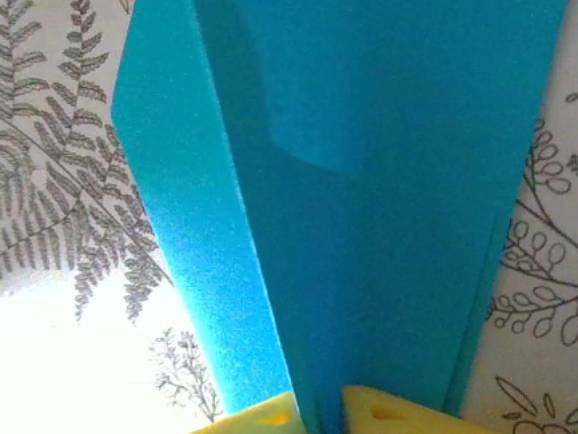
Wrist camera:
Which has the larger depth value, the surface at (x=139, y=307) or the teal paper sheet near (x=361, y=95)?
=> The surface at (x=139, y=307).
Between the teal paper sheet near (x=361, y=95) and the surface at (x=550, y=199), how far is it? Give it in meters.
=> Approx. 0.035 m.
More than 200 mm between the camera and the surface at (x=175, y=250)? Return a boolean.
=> False
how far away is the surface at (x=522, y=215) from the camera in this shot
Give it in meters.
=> Approx. 0.081 m.
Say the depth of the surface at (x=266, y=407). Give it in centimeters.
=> Approx. 8.2 cm.
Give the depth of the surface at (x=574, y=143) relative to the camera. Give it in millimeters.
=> Approx. 77 mm.
